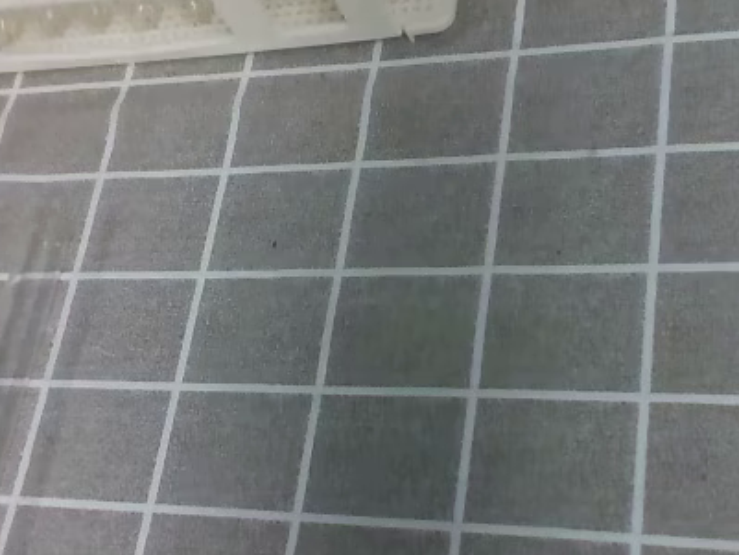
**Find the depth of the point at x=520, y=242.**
35.4 cm.

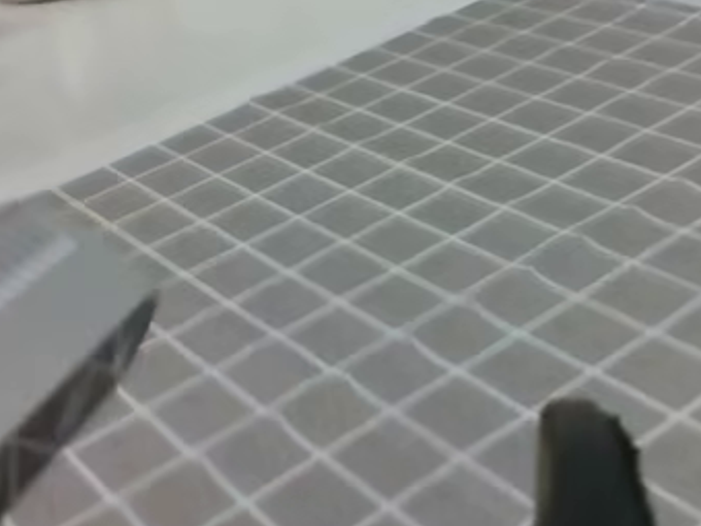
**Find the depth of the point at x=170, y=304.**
64.9 cm.

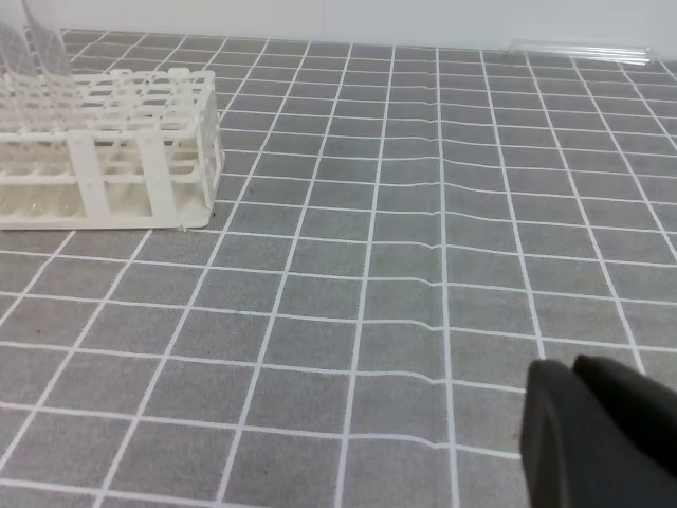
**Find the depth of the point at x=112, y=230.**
43.7 cm.

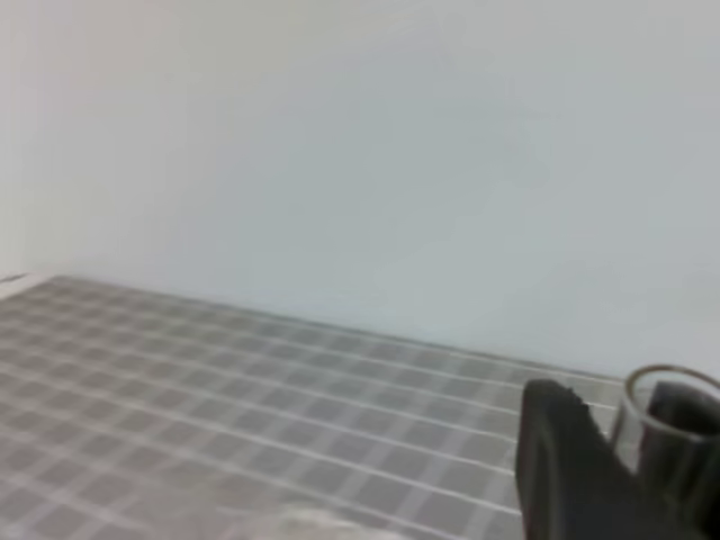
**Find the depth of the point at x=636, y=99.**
51.9 cm.

